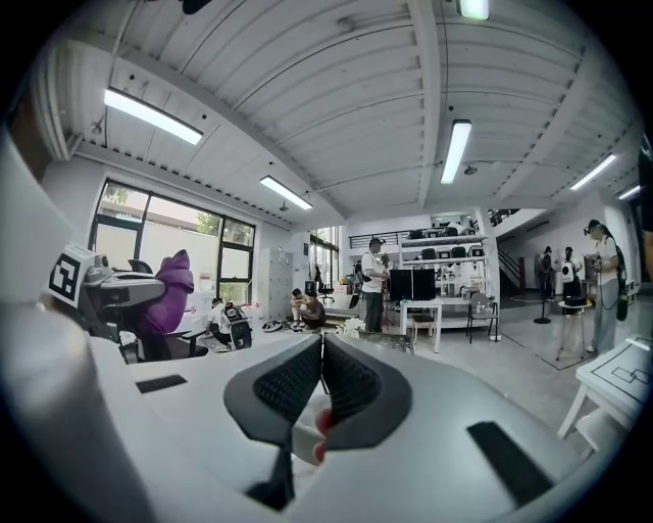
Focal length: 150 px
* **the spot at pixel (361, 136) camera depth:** 1.67 m.
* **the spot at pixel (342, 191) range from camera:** 3.07 m.
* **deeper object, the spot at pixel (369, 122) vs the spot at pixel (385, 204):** The spot at pixel (385, 204).
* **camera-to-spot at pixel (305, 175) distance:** 2.42 m.
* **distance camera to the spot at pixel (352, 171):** 2.41 m.
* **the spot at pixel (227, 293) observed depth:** 3.35 m.
